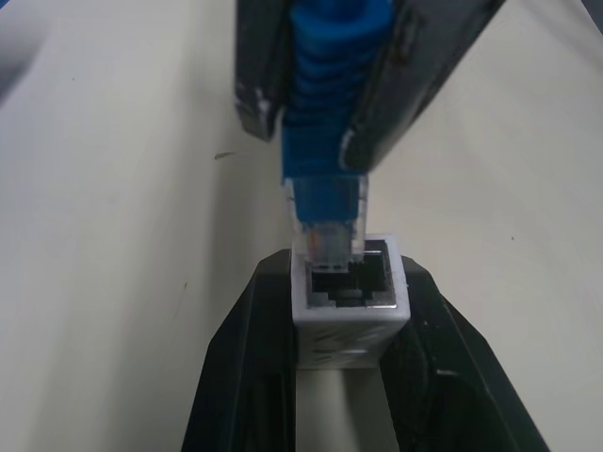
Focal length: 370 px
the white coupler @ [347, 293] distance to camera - 6.6 centimeters
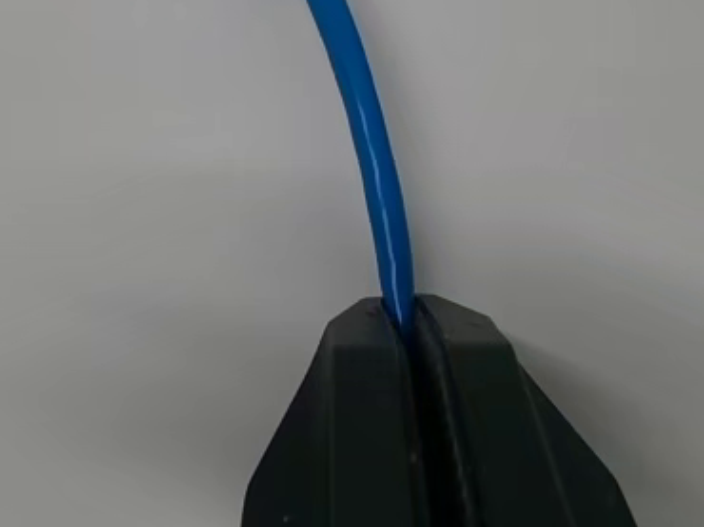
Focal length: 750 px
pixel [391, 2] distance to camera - 12.4 centimeters
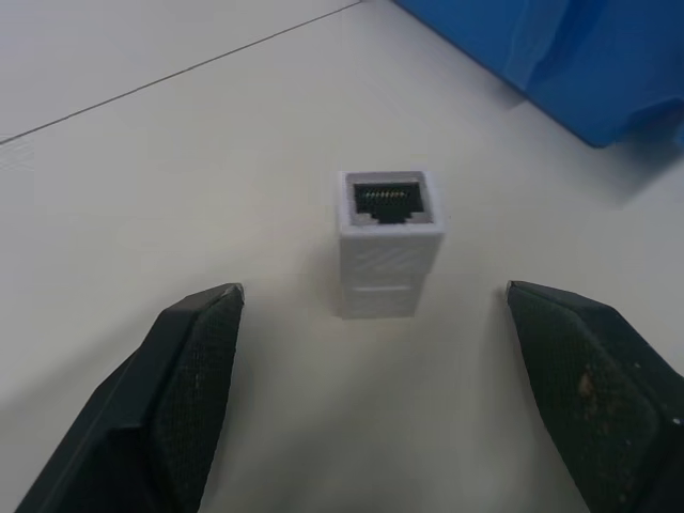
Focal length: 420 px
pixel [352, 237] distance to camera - 8.1 centimeters
